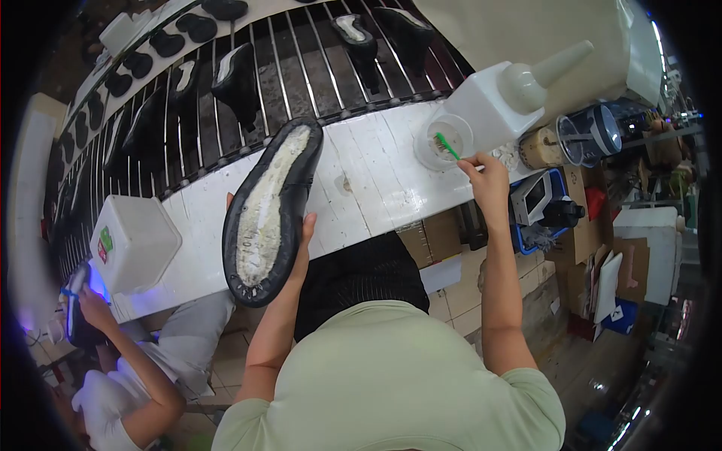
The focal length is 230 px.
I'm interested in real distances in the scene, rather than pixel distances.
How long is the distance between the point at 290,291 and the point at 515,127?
43.9cm

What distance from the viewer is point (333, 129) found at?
0.414m

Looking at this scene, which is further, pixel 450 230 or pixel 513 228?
pixel 450 230

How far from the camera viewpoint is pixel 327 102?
612 mm

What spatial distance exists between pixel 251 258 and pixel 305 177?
4.64 inches

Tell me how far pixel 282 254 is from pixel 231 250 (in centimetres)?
5.5

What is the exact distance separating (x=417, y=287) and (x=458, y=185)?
0.247m

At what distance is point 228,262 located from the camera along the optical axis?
0.681ft

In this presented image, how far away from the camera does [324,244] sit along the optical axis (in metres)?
0.414

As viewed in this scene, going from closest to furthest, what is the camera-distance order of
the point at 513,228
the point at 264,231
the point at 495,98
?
1. the point at 264,231
2. the point at 495,98
3. the point at 513,228

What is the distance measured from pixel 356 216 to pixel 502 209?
0.819 feet

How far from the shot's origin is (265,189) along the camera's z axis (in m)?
0.235

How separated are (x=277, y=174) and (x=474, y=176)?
28.4 cm

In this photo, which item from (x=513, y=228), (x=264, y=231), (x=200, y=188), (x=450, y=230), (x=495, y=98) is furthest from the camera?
(x=450, y=230)

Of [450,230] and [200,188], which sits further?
[450,230]

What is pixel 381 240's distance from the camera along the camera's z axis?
55.2 cm

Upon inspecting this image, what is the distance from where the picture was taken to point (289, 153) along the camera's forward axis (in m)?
0.263

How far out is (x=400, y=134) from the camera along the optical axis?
42.9 cm

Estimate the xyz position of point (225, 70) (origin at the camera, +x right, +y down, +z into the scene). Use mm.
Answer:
(-284, -322, 334)

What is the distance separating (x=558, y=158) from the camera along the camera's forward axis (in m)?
0.384

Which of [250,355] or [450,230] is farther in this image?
[450,230]

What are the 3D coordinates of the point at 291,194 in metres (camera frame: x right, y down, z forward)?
(-0.080, -0.036, 0.251)

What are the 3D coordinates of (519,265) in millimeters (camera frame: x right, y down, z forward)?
(1071, 265, 1312)
